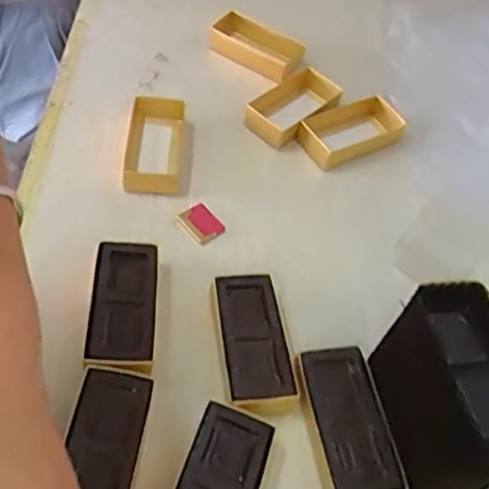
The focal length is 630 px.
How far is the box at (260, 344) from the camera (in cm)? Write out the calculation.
Endpoints: (243, 274), (267, 413)
Actual size ≈ 12.0 cm
Size in pixels = sqrt((267 - 243)^2 + (413 - 274)^2) = 141 px
Distance = focal length * actual size / size in pixels = 630 * 12.0 / 141 = 53.6 cm
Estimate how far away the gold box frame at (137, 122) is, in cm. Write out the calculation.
Endpoints: (157, 97), (148, 194)
Actual size ≈ 10.7 cm
Size in pixels = sqrt((157 - 148)^2 + (194 - 97)^2) = 97 px
Distance = focal length * actual size / size in pixels = 630 * 10.7 / 97 = 69.5 cm
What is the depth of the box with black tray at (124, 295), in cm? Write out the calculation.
Endpoints: (127, 243), (117, 363)
Actual size ≈ 10.4 cm
Size in pixels = sqrt((127 - 117)^2 + (363 - 243)^2) = 120 px
Distance = focal length * actual size / size in pixels = 630 * 10.4 / 120 = 54.6 cm
